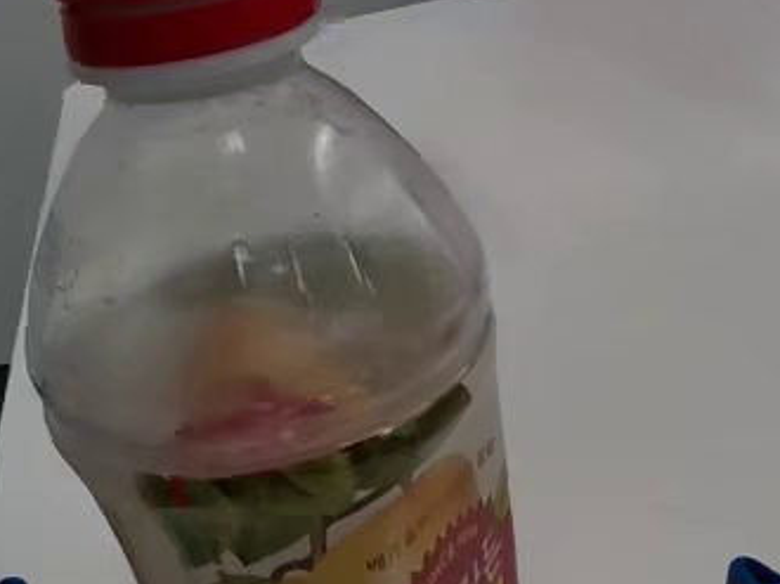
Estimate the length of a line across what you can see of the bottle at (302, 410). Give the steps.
True span ~ 6.0 cm
Edge pixels: (52, 434), (495, 392)
Apparent span = sqrt((495 - 52)**2 + (434 - 392)**2) = 445 px
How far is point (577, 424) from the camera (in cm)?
32.6
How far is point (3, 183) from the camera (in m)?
1.66
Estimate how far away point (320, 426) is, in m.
0.11
